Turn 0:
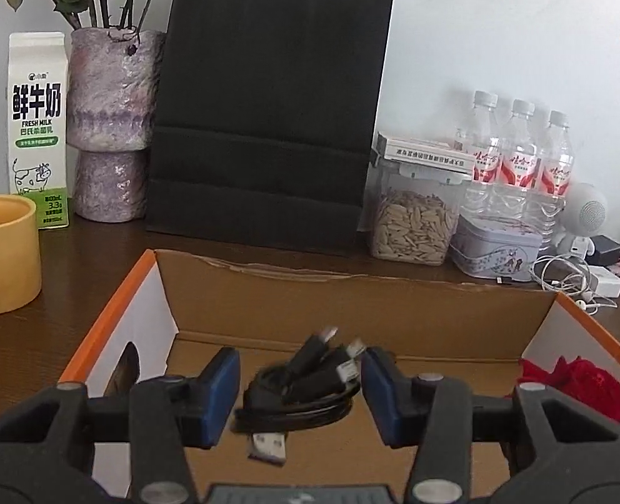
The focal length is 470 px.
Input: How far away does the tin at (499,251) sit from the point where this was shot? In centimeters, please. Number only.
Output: 53.6
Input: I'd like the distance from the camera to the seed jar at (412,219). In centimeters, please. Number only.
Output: 53.6
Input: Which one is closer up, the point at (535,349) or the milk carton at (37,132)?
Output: point at (535,349)
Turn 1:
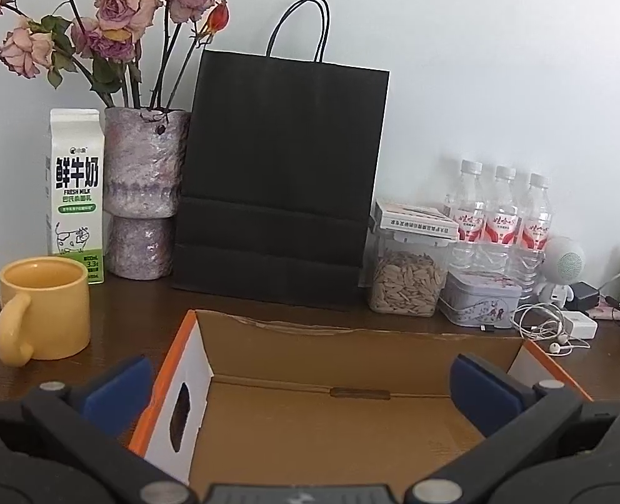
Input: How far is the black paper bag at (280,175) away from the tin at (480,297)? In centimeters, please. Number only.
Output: 31.8
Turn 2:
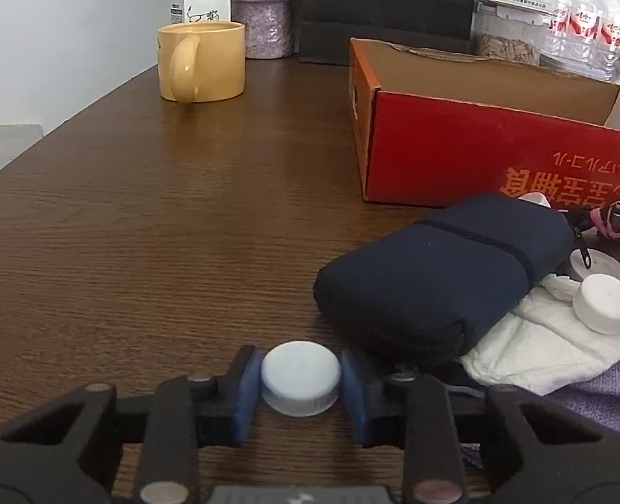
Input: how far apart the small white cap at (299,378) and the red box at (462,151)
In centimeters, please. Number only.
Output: 17.0
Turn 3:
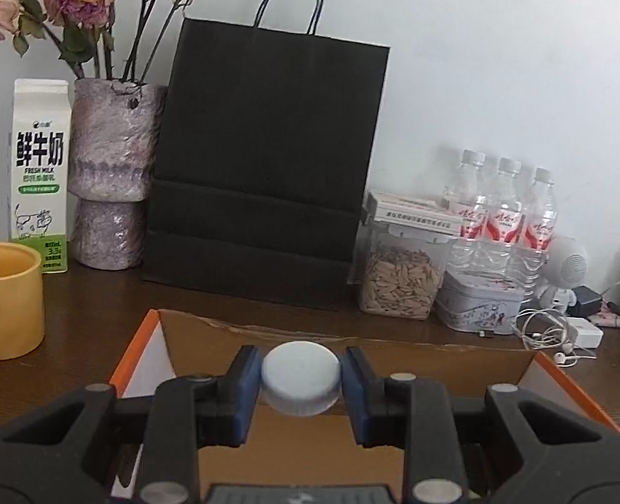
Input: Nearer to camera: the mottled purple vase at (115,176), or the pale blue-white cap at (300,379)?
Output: pale blue-white cap
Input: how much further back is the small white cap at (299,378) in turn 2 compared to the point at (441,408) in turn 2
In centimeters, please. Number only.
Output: 6.9
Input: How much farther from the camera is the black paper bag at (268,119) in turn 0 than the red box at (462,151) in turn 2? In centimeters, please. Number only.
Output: 24.3
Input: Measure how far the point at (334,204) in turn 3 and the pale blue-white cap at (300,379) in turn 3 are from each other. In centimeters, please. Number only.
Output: 41.9
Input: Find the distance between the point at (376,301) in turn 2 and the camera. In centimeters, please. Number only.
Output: 16.6
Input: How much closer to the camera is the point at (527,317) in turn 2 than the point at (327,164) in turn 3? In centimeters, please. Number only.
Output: 34.8
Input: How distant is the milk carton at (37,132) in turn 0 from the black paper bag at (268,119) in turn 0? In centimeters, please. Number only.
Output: 26.3
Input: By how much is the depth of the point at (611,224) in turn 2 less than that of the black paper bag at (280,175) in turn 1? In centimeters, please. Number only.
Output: 37.3
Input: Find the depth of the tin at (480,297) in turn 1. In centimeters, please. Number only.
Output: 61.5
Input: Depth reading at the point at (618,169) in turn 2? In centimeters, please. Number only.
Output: 25.7
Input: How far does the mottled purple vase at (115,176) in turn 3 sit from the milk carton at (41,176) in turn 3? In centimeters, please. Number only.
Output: 9.0
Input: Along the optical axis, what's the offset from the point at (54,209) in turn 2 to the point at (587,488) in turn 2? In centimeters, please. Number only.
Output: -20.8
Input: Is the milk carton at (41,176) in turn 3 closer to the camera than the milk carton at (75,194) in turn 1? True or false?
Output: true
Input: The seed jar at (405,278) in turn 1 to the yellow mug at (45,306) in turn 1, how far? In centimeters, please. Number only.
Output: 44.3
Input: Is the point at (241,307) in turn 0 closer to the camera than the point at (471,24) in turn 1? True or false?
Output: true
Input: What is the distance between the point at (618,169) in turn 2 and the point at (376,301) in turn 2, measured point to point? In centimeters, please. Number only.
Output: 21.4
